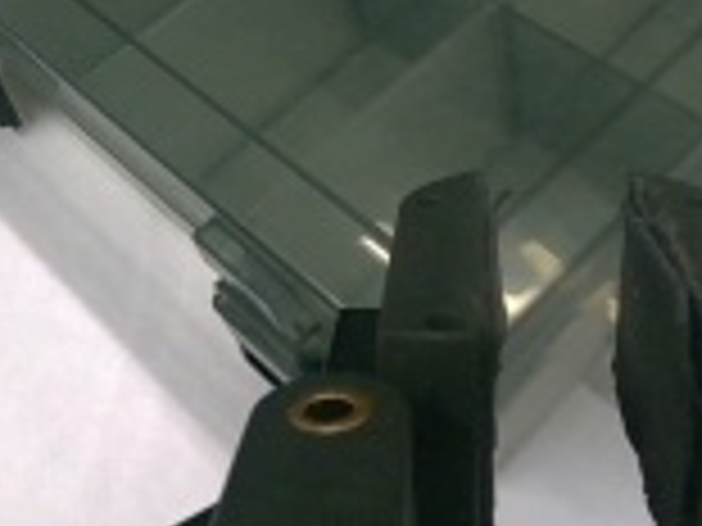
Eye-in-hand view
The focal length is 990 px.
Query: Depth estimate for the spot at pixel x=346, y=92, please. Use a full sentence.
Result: From the viewpoint of this photo, the spot at pixel x=346, y=92 is 22.5 cm away.
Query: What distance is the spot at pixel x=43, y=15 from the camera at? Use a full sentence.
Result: The camera is separated from the spot at pixel x=43, y=15 by 19.9 cm.
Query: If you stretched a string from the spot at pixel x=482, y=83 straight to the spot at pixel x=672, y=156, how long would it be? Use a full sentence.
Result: A straight line from the spot at pixel x=482, y=83 to the spot at pixel x=672, y=156 would be 4.5 cm long.
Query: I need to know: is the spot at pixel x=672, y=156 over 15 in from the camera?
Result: no
